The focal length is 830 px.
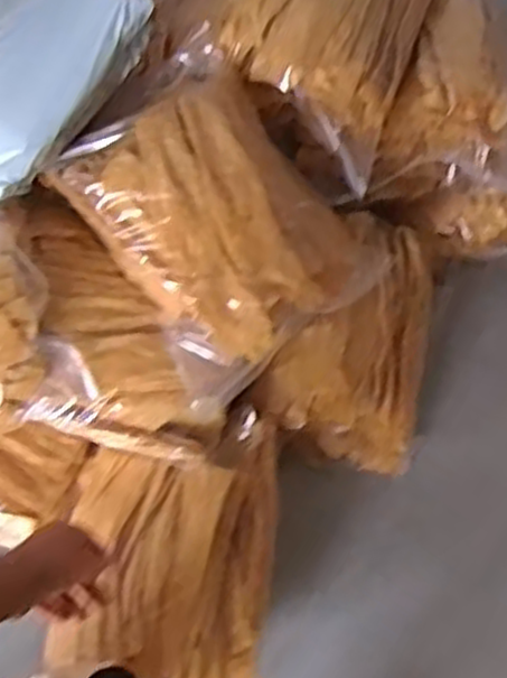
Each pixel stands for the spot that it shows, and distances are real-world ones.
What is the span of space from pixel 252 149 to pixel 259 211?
9.9cm

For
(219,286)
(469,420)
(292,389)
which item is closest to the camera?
(219,286)

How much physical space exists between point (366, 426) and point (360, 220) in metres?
0.321

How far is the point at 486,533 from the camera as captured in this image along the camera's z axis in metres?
1.357

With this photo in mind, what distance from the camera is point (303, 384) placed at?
1269 mm

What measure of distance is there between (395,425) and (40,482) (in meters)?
0.550

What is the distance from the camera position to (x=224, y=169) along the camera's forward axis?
1.150 metres

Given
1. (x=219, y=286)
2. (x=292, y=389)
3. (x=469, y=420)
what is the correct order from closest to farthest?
(x=219, y=286)
(x=292, y=389)
(x=469, y=420)

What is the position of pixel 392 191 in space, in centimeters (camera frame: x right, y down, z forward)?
(23.3, -24.9, 138.9)

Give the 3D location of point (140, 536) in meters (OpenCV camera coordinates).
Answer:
(-0.160, 0.274, 1.205)

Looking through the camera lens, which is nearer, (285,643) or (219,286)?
(219,286)

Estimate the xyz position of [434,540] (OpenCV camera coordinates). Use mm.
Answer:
(287, 316, 1385)

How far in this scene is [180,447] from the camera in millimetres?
1224

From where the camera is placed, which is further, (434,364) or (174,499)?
(434,364)

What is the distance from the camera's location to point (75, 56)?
44.59 inches

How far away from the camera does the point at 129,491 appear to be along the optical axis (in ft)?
4.068

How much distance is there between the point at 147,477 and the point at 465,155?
2.267 ft

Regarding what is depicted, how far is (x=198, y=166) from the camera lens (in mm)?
1153

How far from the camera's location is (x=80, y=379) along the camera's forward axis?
1183 mm

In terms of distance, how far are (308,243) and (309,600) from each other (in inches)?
21.73

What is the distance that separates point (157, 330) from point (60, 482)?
292 millimetres

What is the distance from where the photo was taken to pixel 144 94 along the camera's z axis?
1.275 m

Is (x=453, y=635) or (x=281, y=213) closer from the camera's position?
(x=281, y=213)
